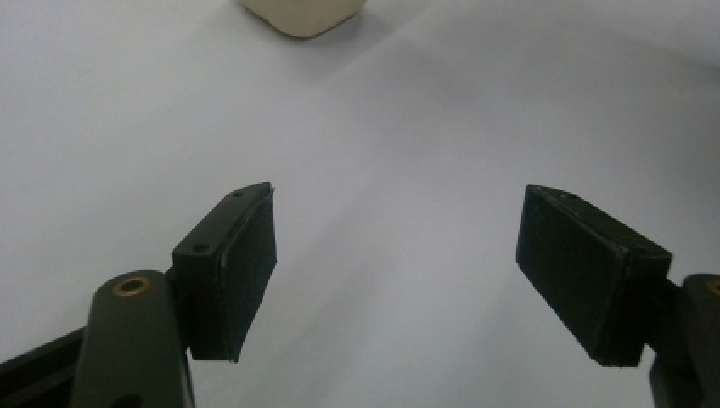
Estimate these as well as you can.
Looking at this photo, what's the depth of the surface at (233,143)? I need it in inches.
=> 8 inches
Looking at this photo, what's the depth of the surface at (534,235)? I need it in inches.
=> 4 inches
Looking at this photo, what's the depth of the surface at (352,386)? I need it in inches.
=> 6 inches
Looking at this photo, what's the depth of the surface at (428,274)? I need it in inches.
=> 7 inches
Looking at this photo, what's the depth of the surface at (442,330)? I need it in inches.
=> 7 inches
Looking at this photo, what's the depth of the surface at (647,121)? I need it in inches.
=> 10 inches
